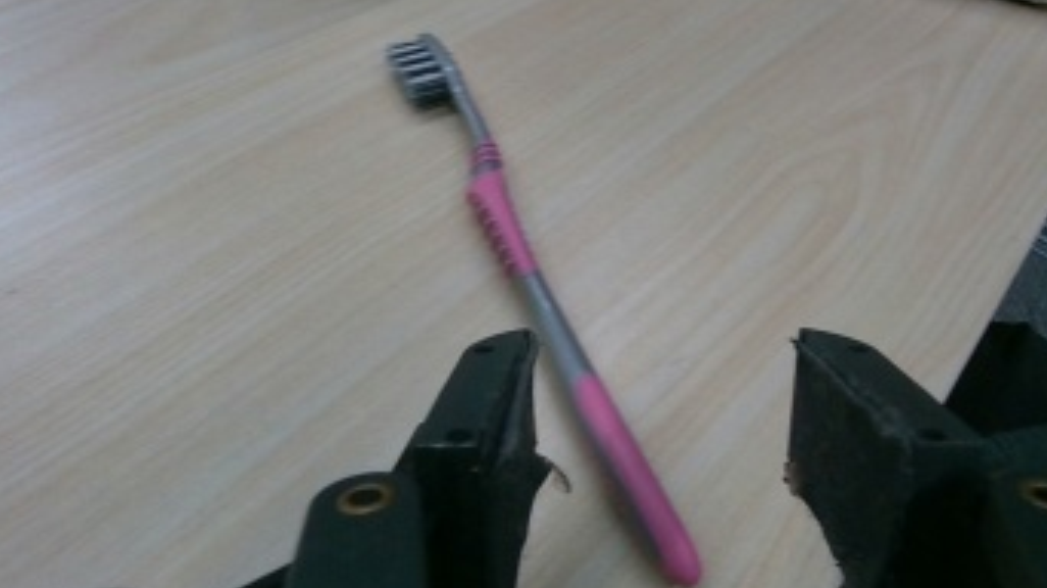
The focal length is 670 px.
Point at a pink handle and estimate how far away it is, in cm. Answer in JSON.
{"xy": [681, 568], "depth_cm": 13.1}
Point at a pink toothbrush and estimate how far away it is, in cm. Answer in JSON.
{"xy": [420, 62], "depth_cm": 20.8}
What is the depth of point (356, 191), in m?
0.18
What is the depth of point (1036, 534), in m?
0.06
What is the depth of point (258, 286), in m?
0.16
